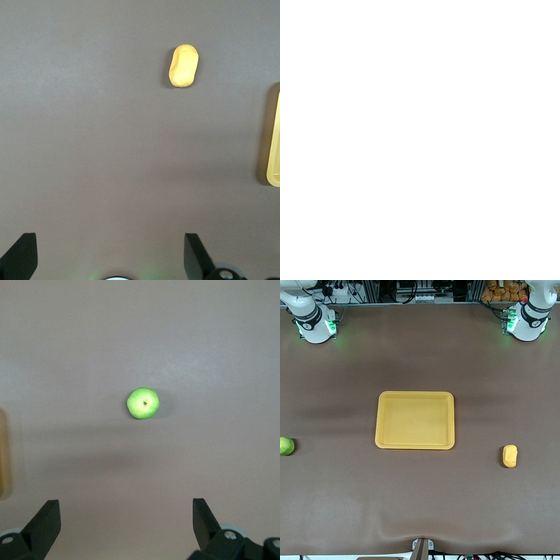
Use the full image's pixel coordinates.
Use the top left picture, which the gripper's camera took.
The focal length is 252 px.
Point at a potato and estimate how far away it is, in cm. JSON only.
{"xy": [183, 65], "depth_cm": 54.2}
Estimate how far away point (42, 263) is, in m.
0.709
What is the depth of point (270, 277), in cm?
68.7
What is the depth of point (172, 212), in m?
0.662
